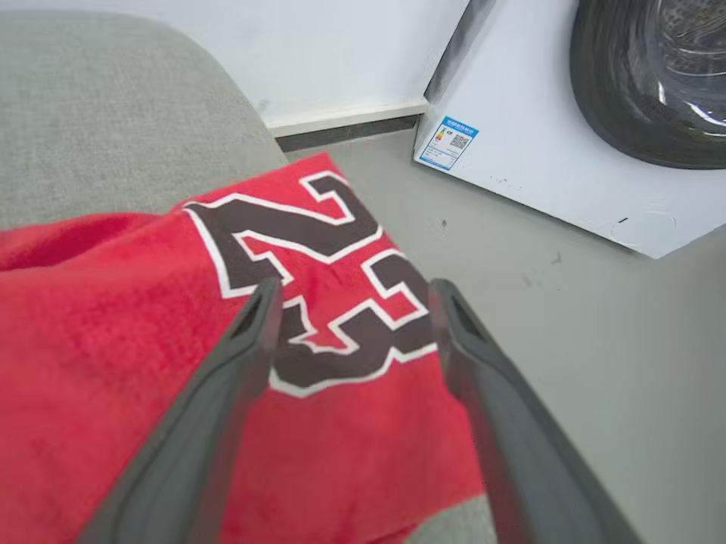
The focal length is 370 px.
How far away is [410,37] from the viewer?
64.0cm

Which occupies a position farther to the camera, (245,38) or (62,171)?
(245,38)

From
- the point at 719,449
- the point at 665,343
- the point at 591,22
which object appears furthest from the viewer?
the point at 665,343

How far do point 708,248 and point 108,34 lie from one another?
1.314 meters

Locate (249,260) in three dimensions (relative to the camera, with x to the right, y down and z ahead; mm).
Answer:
(-39, -4, 125)

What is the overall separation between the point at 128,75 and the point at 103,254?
155 mm

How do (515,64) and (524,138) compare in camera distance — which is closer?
(515,64)

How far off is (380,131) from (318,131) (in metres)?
0.184

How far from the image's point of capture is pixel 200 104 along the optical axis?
21.7 centimetres

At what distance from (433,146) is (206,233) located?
0.721 metres

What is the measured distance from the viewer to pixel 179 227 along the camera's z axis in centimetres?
12.2

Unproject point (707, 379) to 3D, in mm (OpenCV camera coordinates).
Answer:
(702, 220, 747)

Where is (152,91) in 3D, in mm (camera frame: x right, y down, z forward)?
(-123, -106, 207)

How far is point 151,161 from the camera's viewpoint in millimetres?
178

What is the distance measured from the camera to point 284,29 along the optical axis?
1.668 feet

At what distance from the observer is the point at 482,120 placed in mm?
686

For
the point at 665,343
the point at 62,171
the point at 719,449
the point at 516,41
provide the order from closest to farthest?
the point at 62,171, the point at 516,41, the point at 719,449, the point at 665,343

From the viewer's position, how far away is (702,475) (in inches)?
24.63

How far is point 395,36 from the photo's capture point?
0.623 meters

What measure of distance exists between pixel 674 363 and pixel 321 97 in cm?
86.5

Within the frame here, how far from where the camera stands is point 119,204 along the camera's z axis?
0.517 ft

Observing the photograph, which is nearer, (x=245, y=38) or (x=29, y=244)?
(x=29, y=244)

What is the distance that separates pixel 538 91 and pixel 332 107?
1.165 feet
